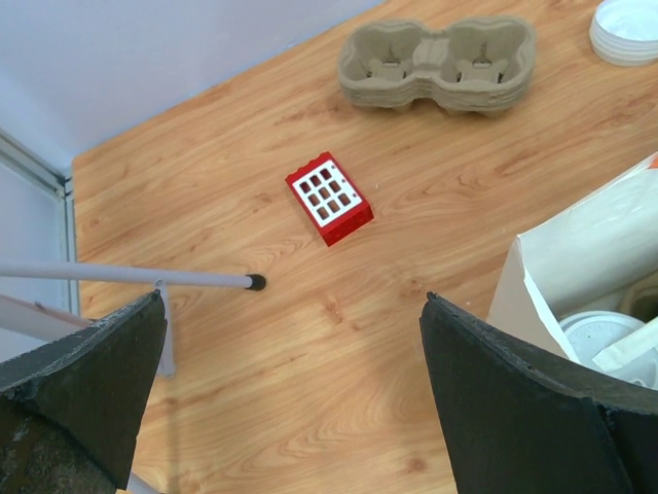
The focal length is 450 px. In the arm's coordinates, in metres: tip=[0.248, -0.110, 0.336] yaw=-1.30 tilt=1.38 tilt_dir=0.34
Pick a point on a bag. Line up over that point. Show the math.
Bag: pixel (647, 221)
Spot straight below the gripper: (399, 420)
Offset right in the picture ~ 0.165 m
Offset up in the picture ~ 0.077 m
Picture right, in the arm's axes = (cos(yaw), sin(yaw)) = (cos(-1.30), sin(-1.30)) = (0.267, -0.964)
Picture up, in the arm's axes = (-sin(yaw), cos(yaw)) = (0.964, 0.267)
Move = offset right * picture right + offset up * picture up = 0.165 * (0.267, -0.964) + 0.077 * (0.964, 0.267) = (0.118, -0.139) m
New position = tip + move = (0.248, -0.110) + (0.118, -0.139) = (0.366, -0.249) m
Length of the move = sqrt(0.118**2 + (-0.139)**2) = 0.182 m
Lined up to begin with (within 0.02 m)? 0.182 >= 0.02, so no
